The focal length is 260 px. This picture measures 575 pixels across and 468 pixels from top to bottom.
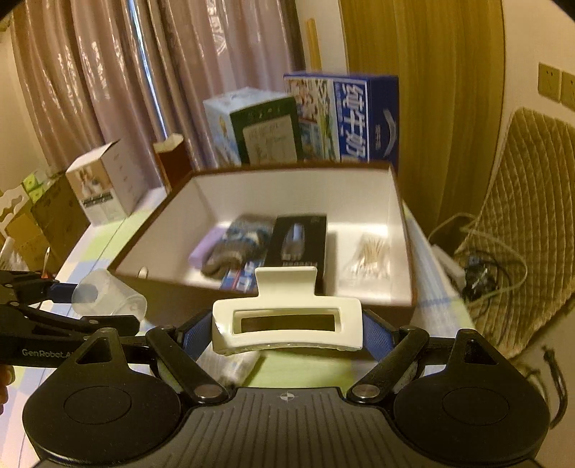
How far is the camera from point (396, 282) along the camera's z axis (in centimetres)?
29.3

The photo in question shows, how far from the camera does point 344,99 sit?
0.443 metres

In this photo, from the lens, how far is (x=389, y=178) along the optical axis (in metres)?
0.368

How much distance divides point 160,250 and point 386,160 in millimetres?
443

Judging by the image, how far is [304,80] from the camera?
50.4 centimetres

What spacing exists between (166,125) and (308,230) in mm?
1290

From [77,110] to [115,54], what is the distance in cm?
41.9

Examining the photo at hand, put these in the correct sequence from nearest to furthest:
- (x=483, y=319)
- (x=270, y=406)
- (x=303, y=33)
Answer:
(x=270, y=406) → (x=483, y=319) → (x=303, y=33)

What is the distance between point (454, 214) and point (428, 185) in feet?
0.593

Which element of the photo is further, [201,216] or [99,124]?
[99,124]

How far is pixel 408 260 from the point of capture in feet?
0.759

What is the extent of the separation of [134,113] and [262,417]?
64.24 inches

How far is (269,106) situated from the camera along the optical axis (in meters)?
0.420

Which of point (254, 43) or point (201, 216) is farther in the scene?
point (254, 43)

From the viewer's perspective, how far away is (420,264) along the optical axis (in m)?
0.363

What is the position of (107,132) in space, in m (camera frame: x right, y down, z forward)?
(-1.065, -0.692, 1.227)

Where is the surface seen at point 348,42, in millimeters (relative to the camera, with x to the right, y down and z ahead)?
(135, -458, 456)

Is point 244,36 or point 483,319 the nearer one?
point 483,319

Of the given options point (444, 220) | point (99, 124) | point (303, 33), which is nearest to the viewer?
point (444, 220)

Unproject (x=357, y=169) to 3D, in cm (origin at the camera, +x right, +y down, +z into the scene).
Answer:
(10.4, -11.7, 37.6)

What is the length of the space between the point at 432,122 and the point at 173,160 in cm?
65.2

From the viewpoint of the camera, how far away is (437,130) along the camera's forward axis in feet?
1.963

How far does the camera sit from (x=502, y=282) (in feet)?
1.985
